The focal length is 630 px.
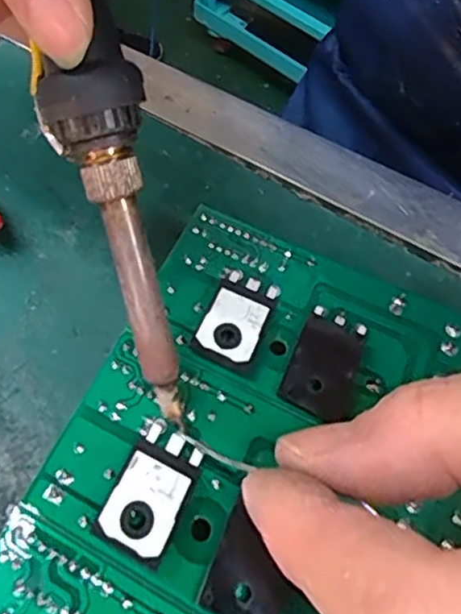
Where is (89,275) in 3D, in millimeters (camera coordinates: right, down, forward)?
(-45, -11, 201)

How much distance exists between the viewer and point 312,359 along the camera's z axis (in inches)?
6.32

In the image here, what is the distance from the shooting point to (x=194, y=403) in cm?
16.0

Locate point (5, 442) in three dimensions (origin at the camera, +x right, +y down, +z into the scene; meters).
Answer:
(-0.061, 0.033, 0.181)

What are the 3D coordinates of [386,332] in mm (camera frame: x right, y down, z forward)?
(39, 4, 171)

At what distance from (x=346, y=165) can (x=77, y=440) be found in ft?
0.408

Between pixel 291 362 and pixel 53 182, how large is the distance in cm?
10.7

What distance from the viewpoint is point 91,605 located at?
14.2 cm

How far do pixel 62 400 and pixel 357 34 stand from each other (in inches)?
7.56

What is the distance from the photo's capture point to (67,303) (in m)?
0.197

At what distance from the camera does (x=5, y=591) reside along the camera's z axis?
142mm

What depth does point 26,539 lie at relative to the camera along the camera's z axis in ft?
0.478

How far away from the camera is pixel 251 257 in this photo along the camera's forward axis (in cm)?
17.9

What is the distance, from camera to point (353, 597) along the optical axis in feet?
0.312

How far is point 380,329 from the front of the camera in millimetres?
171
